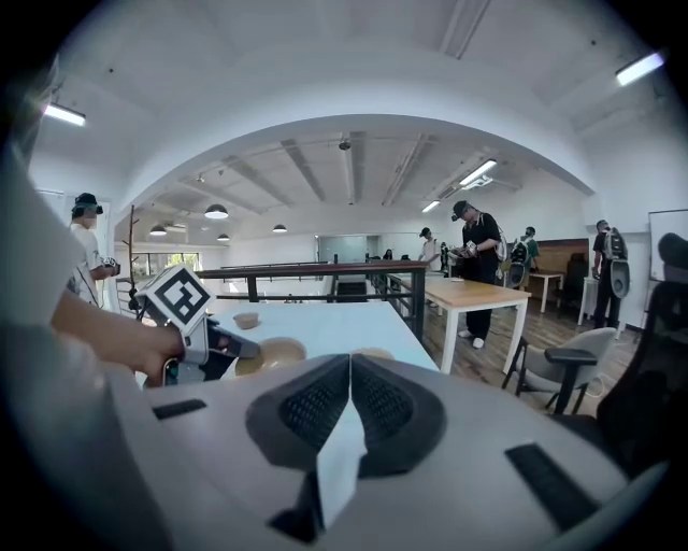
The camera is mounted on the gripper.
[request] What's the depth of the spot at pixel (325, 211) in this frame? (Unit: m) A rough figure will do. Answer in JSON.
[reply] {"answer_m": 5.24}
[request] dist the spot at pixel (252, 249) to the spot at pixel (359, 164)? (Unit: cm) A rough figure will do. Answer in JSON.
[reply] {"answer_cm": 442}
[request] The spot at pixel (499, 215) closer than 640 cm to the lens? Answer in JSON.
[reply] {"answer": true}
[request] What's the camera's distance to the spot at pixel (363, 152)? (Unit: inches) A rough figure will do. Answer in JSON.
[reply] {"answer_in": 128}
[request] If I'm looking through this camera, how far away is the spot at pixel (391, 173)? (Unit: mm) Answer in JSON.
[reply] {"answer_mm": 4189}
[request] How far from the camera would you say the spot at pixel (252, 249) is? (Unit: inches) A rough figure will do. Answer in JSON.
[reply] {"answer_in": 204}
